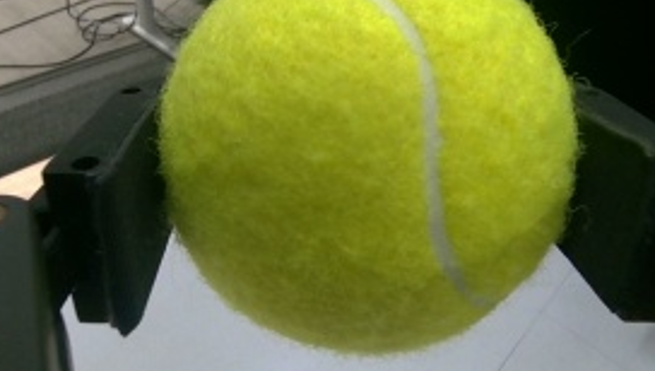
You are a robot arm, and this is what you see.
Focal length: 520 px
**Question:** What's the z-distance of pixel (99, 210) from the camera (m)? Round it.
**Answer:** 0.08 m

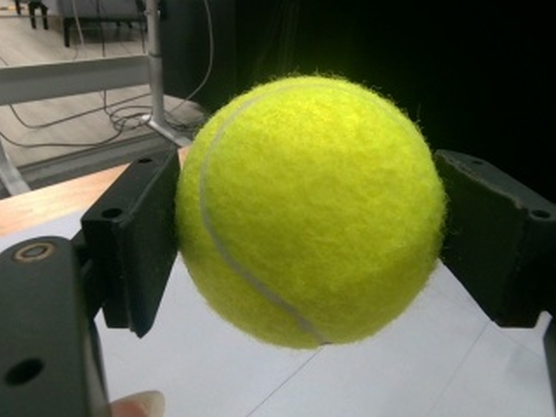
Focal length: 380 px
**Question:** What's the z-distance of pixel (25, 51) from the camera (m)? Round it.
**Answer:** 2.90 m

